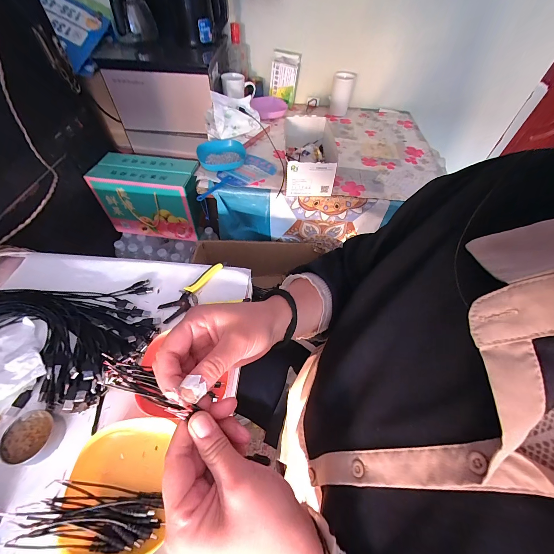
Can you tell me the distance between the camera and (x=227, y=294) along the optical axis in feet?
1.72

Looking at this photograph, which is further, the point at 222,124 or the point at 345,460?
the point at 222,124

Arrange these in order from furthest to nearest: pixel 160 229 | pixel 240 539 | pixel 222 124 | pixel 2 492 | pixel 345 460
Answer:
pixel 160 229
pixel 222 124
pixel 2 492
pixel 345 460
pixel 240 539

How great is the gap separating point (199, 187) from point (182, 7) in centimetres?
51.0

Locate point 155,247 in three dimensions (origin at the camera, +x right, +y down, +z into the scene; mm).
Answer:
(-466, -112, 994)

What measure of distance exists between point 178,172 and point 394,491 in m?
0.92

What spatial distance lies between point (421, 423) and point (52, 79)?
3.454ft

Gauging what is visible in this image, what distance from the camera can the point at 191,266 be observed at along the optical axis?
56.4 centimetres

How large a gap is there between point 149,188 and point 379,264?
0.79 meters

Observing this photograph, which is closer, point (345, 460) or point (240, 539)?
point (240, 539)

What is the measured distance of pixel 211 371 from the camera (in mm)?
207

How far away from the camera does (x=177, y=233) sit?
0.96 metres

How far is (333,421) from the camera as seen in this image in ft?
0.84

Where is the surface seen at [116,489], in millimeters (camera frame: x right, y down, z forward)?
(-205, 272, 332)

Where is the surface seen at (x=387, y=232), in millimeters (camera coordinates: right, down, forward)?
(123, -49, 290)

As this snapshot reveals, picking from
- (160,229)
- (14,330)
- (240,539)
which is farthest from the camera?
(160,229)

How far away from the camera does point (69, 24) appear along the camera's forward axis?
763mm

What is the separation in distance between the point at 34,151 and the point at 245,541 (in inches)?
34.84

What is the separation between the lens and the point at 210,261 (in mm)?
884

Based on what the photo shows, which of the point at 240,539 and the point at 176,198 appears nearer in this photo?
the point at 240,539

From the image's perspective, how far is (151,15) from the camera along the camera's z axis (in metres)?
0.74

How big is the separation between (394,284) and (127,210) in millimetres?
943

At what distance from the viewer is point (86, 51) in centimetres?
78.9
